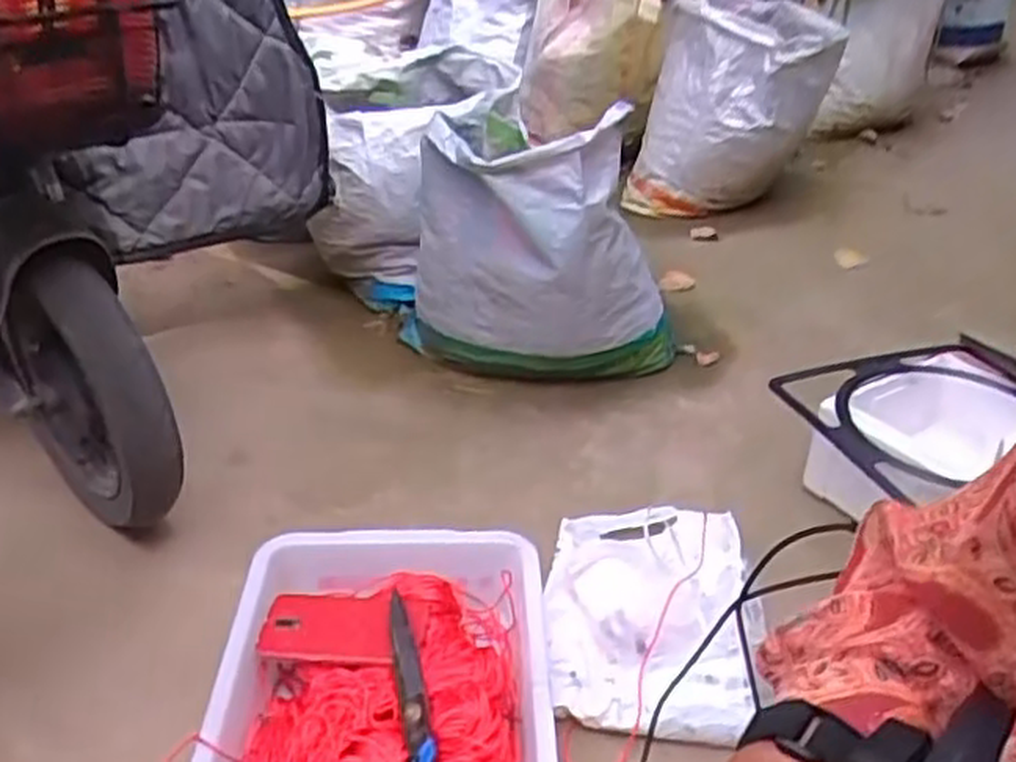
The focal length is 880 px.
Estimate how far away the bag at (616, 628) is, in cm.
97.3
